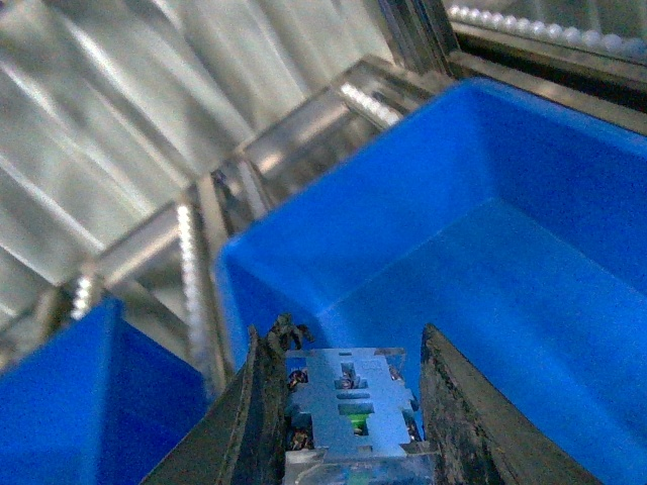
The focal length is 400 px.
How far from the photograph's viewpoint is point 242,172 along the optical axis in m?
0.89

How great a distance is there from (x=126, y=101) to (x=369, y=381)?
922mm

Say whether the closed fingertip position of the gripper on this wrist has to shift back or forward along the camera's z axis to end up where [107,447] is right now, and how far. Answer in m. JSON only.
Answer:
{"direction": "forward", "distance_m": 0.248}

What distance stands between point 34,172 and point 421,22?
2.845 feet

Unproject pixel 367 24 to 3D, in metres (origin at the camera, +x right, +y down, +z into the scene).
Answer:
(0.101, -0.509, 0.914)

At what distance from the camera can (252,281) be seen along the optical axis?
0.47 metres

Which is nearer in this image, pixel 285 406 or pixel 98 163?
pixel 285 406

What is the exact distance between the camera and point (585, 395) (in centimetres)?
34.3

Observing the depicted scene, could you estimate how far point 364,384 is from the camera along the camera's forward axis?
9.6 cm

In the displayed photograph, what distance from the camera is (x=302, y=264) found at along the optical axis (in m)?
0.51

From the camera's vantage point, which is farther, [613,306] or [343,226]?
[343,226]

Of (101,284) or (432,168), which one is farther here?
(101,284)

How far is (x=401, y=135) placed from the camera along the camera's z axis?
445 mm

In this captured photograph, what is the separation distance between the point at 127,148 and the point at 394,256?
0.68 m

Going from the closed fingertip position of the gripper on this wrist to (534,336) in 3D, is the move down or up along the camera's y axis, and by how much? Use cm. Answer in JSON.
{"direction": "down", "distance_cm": 6.6}

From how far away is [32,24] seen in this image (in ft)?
2.37

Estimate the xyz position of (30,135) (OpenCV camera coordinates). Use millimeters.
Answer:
(-599, -228, 815)

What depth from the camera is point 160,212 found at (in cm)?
95.1

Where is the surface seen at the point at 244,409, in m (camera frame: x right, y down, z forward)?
(-0.014, 0.029, 0.070)

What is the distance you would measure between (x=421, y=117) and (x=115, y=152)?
2.374ft

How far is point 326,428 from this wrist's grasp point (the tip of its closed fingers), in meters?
0.03

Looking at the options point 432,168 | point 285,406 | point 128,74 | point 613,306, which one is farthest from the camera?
point 128,74

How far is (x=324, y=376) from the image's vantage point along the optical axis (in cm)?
9.4

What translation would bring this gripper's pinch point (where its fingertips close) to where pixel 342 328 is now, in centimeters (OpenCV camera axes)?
(1.6, 8.1, 40.6)

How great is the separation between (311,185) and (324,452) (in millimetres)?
392

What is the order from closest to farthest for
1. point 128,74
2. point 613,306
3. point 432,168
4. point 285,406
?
point 285,406 → point 613,306 → point 432,168 → point 128,74
